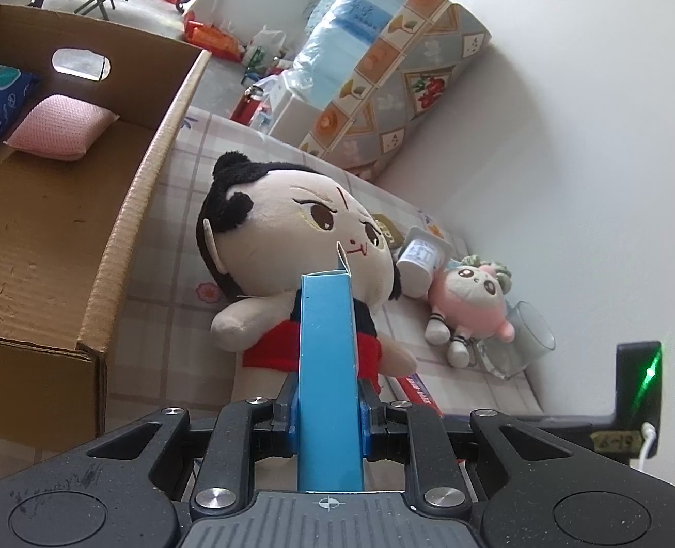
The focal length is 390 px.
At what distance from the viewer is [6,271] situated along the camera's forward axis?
0.186 meters

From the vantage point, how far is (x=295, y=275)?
0.221m

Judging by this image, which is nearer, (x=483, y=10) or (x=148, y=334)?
(x=148, y=334)

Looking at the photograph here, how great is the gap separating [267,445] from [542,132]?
0.678m

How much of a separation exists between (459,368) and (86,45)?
1.754 ft

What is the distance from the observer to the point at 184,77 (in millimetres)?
341

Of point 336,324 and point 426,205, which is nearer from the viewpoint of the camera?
point 336,324

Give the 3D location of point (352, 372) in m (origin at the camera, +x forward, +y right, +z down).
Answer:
(0.123, 0.005, 0.032)

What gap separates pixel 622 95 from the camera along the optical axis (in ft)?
1.463

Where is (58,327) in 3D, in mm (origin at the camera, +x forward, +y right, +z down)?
(189, -170, 30)

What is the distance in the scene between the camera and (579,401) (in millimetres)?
418

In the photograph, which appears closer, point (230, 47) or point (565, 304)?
point (565, 304)

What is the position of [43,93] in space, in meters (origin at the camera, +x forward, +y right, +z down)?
(0.299, -0.320, -0.206)

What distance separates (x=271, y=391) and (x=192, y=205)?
0.696ft

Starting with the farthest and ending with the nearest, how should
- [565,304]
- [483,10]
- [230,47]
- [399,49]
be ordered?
1. [230,47]
2. [483,10]
3. [399,49]
4. [565,304]

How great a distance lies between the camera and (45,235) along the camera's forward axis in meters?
0.222

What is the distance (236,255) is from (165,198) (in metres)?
0.150

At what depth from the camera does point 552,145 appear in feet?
1.820

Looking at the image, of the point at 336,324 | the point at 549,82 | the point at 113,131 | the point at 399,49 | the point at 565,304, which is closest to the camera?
the point at 336,324

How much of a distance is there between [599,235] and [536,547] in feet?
1.784

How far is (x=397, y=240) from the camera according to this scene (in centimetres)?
45.3

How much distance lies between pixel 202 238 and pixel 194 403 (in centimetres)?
10.1

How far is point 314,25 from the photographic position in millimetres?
1825
